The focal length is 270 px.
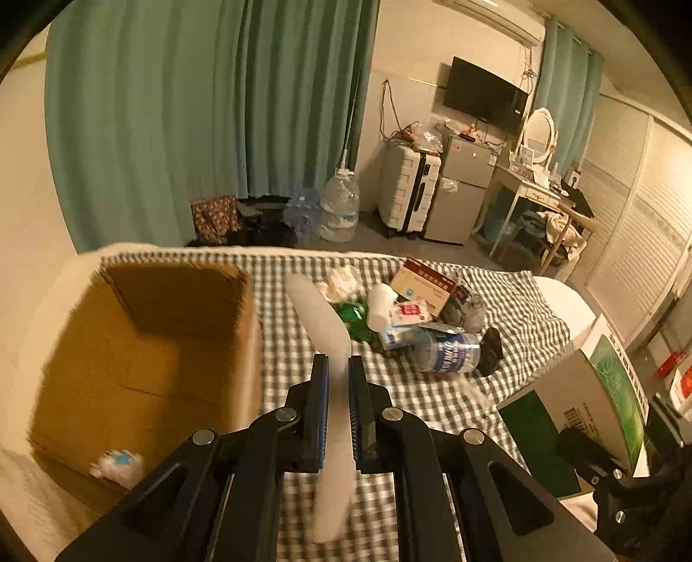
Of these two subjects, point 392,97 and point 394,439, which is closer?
point 394,439

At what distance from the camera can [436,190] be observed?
62.59 inches

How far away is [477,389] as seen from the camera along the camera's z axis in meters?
0.359

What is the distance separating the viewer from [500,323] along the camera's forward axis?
461 millimetres

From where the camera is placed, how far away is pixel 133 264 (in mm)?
259

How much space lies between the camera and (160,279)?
0.903 ft

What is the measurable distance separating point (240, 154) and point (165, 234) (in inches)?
42.36

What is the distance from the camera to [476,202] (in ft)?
5.296

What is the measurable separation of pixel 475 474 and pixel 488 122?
2.289m

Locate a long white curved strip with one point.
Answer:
(318,320)

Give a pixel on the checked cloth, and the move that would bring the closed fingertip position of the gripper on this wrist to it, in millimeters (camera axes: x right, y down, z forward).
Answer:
[433,407], offset (141, 125, 211)

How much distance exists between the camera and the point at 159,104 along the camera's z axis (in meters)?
0.656

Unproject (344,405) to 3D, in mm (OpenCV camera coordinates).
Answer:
(5, 52, 120)

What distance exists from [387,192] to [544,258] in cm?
121.0

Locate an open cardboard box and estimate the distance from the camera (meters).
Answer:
(143,346), 0.333 meters

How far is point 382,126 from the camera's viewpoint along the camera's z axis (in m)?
1.621

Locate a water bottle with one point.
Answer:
(450,352)

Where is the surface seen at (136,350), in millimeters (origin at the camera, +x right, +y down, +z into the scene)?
(-310, 86, 325)

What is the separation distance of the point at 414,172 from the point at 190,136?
51.79 inches

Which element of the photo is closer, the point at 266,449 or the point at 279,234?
the point at 266,449
